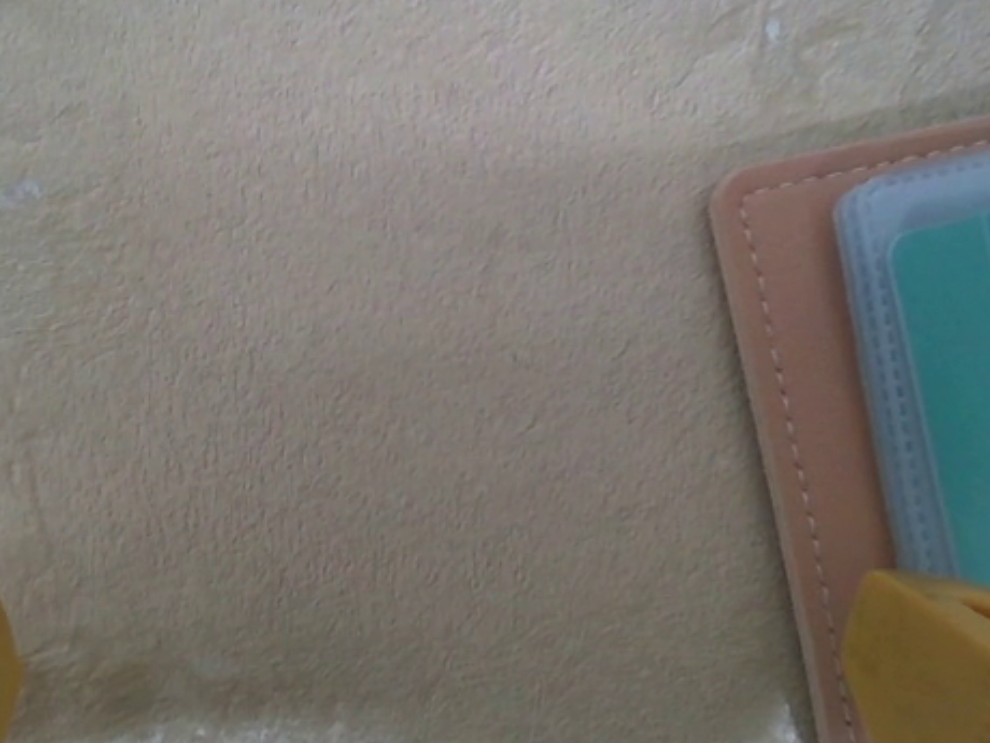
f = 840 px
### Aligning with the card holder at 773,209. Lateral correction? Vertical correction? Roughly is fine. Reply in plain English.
2 in to the right and 1 in up to line up with the card holder at 773,209.

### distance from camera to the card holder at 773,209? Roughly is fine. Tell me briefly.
Its depth is about 4 in.

